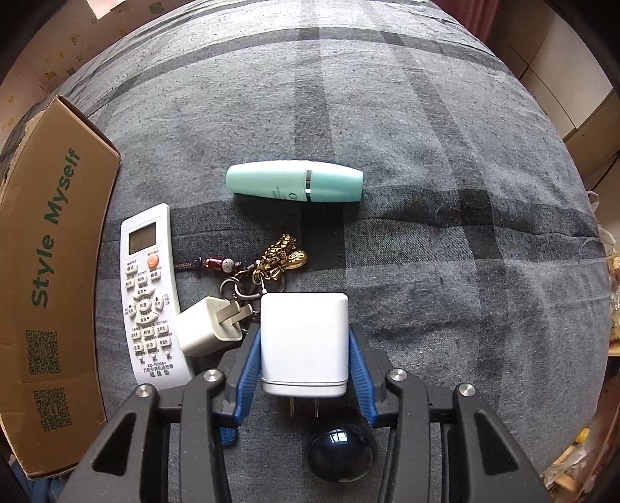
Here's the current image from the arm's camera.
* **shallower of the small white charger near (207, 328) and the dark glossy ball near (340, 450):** dark glossy ball
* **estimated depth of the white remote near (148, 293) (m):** 0.130
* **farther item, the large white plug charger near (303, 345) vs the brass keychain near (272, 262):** brass keychain
